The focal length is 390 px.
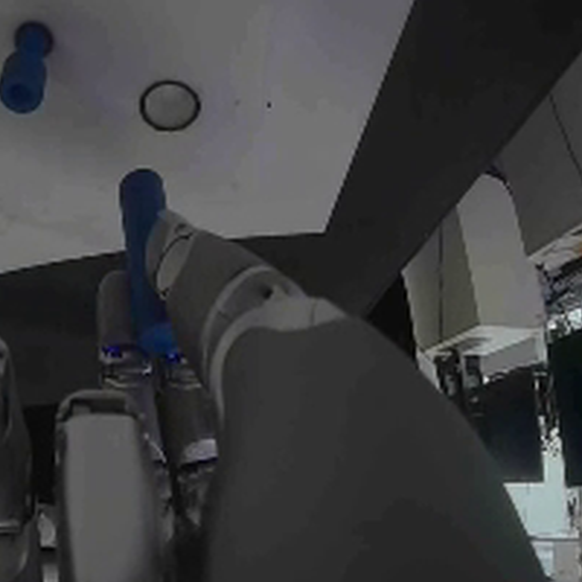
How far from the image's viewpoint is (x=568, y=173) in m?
0.860

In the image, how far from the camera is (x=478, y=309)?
1.452 meters

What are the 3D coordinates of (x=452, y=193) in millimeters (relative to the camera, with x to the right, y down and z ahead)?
(102, -53, 242)

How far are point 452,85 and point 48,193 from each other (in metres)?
0.186

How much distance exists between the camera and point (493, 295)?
59.38 inches

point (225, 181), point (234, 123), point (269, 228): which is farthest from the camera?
point (269, 228)

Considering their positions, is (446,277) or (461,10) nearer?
(461,10)

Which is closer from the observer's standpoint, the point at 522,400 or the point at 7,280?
the point at 7,280

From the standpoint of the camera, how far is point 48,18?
9.8 centimetres

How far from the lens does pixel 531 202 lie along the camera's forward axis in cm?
98.7

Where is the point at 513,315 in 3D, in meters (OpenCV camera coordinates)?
(0.943, 0.047, 1.538)

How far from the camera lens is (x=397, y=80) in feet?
0.519

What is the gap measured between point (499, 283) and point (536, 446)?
1.808 ft

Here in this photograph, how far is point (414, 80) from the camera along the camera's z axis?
0.522ft

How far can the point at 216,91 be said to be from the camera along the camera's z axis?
0.143 m

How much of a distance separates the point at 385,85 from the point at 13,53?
0.449ft

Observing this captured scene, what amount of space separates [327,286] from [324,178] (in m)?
0.143

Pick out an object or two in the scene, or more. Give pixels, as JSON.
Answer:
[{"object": "blue peg", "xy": [141, 228]}]
